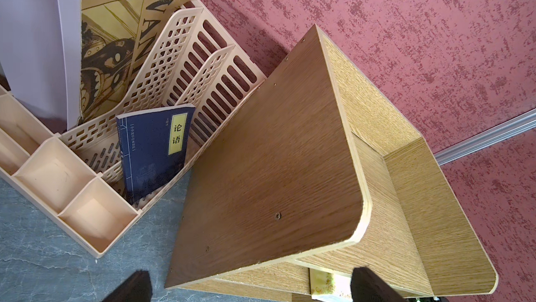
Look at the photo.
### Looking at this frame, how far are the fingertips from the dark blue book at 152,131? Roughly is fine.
0.33 meters

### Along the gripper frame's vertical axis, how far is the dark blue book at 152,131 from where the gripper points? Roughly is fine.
0.04 meters down

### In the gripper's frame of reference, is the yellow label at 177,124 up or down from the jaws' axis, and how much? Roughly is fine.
0.04 meters down

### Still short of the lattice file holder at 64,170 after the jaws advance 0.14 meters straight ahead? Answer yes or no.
yes

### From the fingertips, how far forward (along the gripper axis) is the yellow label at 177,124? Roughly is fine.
0.32 meters

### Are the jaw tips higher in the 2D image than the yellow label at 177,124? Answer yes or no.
no

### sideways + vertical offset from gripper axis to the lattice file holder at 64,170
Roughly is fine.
0.31 meters to the left and 0.09 meters down

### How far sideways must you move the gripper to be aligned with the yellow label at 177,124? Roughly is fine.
0.14 meters to the left

